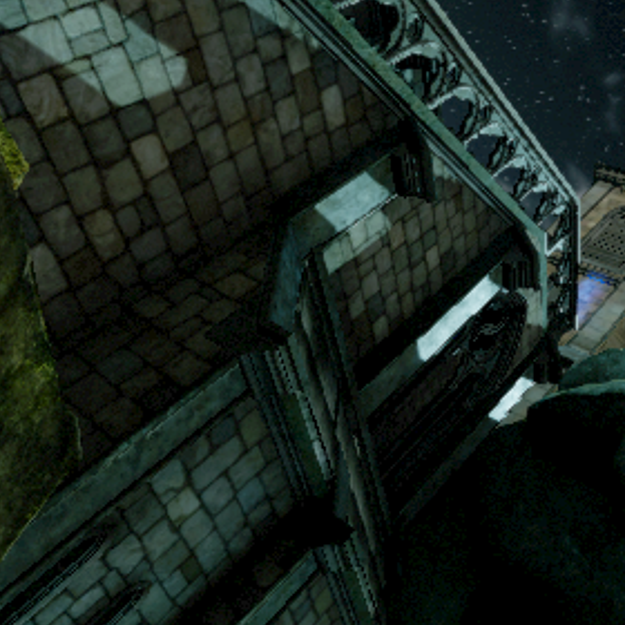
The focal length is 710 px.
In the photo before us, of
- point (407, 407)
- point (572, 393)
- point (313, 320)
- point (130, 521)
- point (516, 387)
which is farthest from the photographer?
point (407, 407)

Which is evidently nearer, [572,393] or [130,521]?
[130,521]

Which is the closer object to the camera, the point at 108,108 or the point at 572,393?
the point at 108,108

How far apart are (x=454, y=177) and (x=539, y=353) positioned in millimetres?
5214

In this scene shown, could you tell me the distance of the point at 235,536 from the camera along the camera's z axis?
8500 mm

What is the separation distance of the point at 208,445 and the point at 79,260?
7.21 feet

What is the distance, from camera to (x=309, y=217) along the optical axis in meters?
8.26

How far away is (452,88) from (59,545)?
713 centimetres

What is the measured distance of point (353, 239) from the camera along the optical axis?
958 cm

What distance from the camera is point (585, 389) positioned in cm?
1131

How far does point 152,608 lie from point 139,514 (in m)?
1.27

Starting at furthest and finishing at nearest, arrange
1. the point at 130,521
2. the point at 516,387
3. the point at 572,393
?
1. the point at 516,387
2. the point at 572,393
3. the point at 130,521

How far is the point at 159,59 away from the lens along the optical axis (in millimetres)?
6827

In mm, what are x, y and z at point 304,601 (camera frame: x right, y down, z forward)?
(2, 3797, 10002)

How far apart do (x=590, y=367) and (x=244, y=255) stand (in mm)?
7546

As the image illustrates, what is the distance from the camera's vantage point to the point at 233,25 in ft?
23.6

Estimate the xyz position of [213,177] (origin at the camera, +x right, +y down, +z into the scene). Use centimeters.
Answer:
(-97, -143, 772)

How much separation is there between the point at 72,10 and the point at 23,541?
13.6ft

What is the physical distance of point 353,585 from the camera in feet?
34.0

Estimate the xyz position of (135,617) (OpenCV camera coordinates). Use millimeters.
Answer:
(-1656, 3000, 7884)

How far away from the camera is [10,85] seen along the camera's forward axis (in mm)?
6133

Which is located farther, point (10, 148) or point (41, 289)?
point (41, 289)

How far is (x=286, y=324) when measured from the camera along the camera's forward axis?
744 cm
